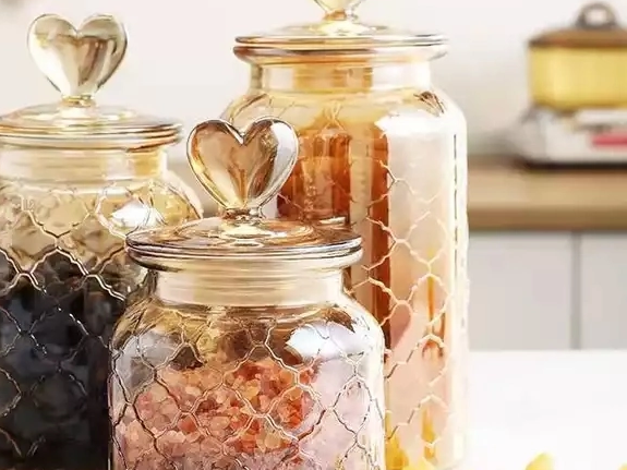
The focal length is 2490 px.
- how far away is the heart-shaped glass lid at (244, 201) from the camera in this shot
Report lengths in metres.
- It's 1.176 m away.
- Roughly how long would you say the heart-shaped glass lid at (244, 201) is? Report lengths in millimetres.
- 108 mm.
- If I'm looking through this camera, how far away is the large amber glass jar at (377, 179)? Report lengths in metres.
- Roughly 1.250 m from the viewpoint.
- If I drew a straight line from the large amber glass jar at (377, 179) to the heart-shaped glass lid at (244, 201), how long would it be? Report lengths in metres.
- It comes to 0.101 m.
